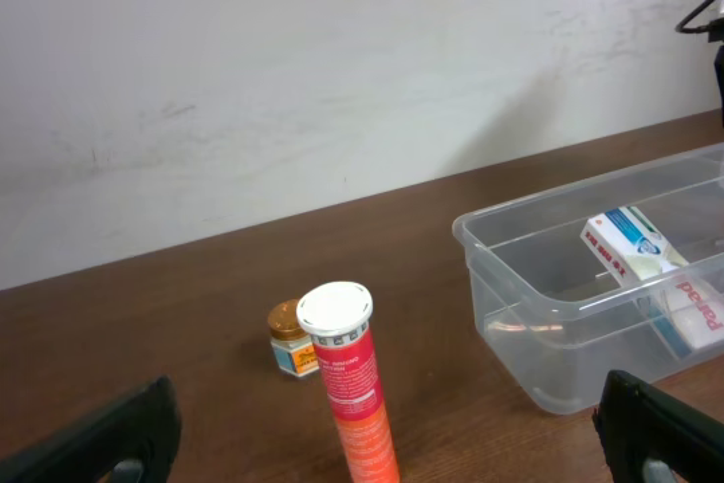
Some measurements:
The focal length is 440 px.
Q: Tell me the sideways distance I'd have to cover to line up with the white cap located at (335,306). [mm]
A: Left: 23 mm.
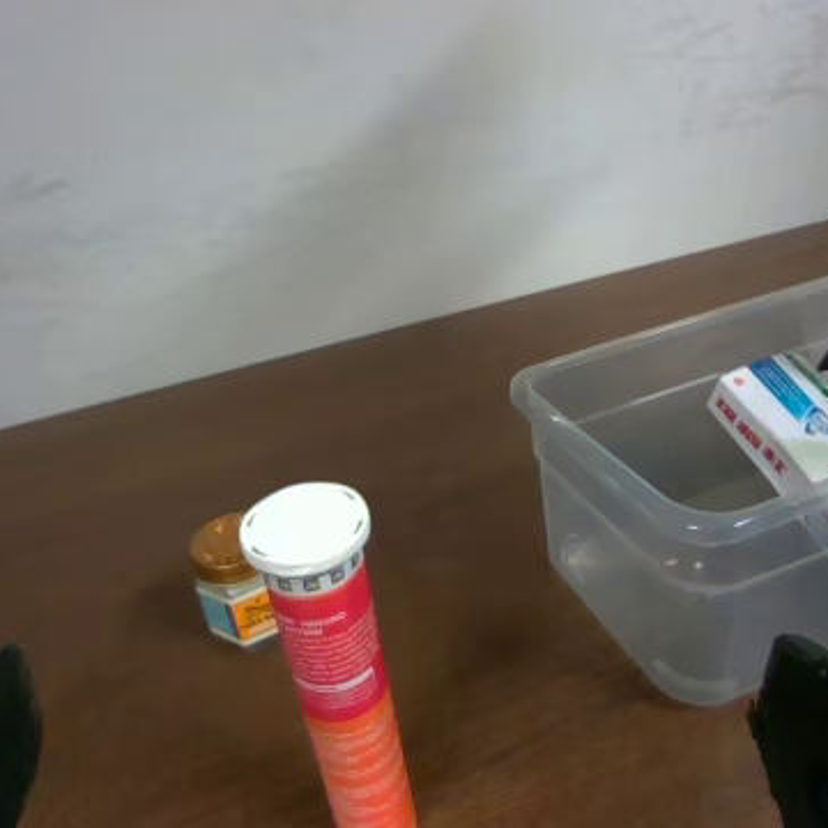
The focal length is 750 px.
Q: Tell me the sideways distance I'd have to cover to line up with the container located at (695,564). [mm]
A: Right: 97 mm.
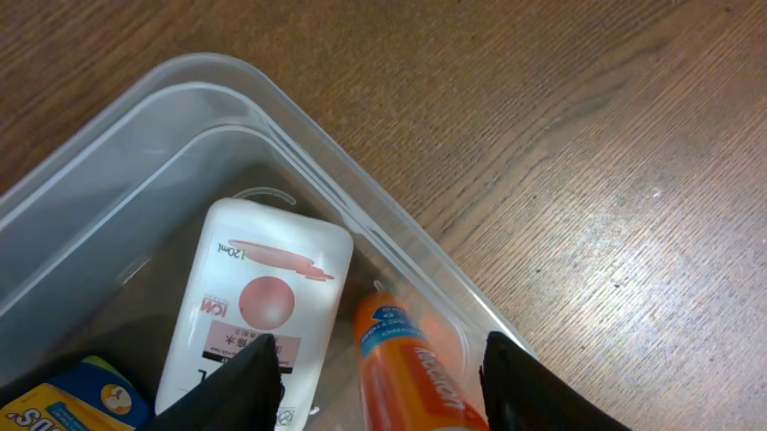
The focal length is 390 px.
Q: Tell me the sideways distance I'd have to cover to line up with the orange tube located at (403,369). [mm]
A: Right: 6 mm.
